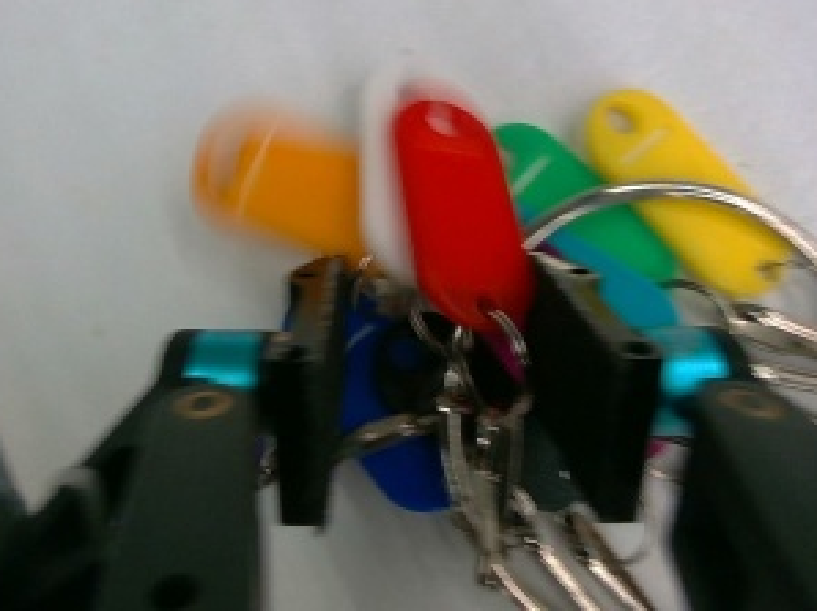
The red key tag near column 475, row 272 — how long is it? 3.6 cm
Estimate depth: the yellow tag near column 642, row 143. 11.4 cm
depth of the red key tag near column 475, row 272 8.8 cm
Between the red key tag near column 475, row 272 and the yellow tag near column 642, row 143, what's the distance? 5.1 cm
